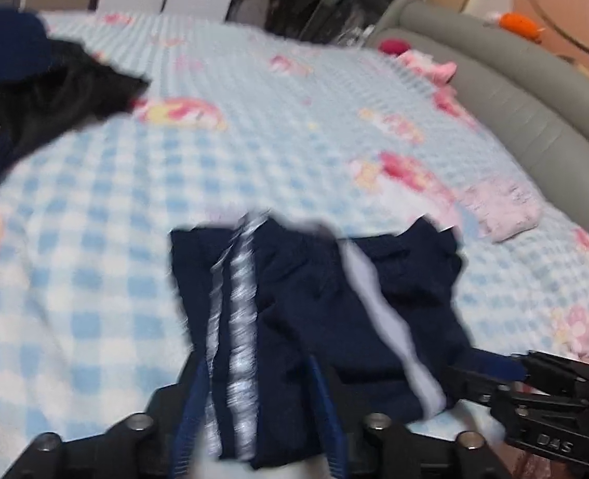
Looking at pixel (185, 436) and pixel (128, 118), the camera sits closer to pixel (185, 436).
The distance between the camera and pixel (0, 358) comes out to 3.4 inches.
Comparing how far pixel (210, 101) and pixel (262, 59) are from the camera, the farther is pixel (262, 59).
